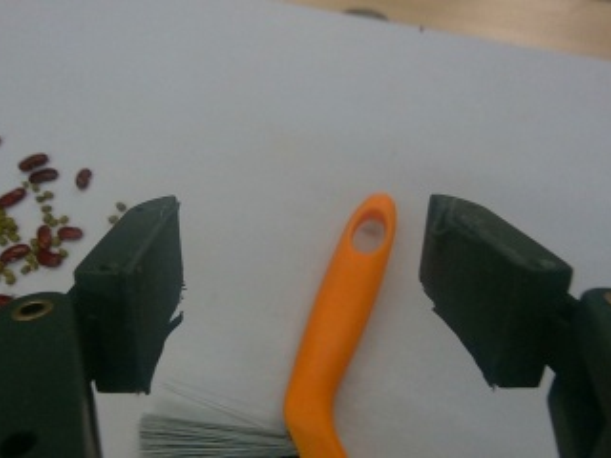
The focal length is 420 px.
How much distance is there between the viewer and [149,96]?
0.267 m

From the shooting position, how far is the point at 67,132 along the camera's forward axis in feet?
0.825

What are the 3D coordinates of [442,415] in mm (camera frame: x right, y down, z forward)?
(54, 74, 170)

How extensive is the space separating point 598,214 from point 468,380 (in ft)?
0.366

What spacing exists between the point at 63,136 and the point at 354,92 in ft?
0.609

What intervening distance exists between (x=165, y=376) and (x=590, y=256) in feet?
0.668

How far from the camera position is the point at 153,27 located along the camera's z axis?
305 mm

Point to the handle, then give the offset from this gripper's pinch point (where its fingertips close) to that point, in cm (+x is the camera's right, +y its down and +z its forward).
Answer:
(346, 306), offset (1.7, 2.4, 6.4)

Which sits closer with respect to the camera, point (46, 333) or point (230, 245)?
point (46, 333)

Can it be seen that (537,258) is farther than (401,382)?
No

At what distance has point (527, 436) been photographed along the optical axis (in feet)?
0.545

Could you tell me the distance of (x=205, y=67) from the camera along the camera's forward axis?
280mm

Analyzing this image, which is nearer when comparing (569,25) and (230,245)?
(230,245)

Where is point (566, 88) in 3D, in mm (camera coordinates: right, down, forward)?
(156, -85, 262)

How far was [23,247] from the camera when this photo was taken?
20.5 cm

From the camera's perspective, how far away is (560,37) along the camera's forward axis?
0.302m

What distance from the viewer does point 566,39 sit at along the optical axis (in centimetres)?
30.1

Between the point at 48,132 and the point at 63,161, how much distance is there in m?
0.030
